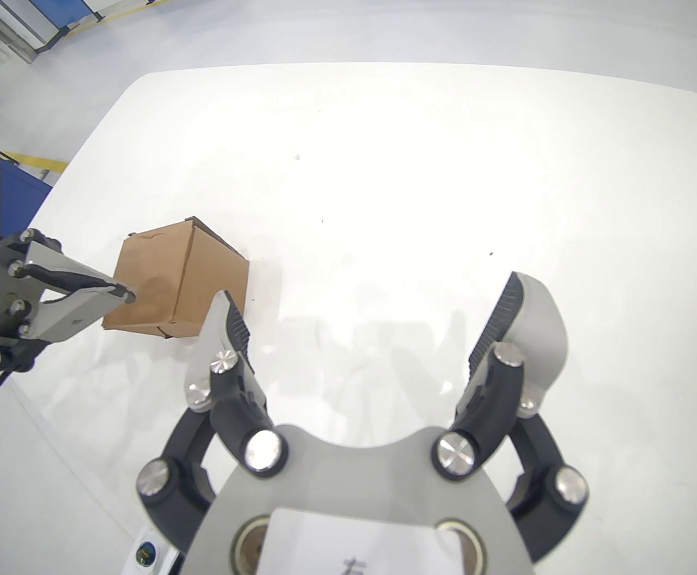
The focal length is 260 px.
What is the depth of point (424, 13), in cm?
156.5
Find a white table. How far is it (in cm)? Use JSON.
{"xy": [435, 163], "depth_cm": 28.6}
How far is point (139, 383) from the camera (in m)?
0.26
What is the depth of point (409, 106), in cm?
32.2
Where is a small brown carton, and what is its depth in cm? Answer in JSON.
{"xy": [174, 283], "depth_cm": 19.6}
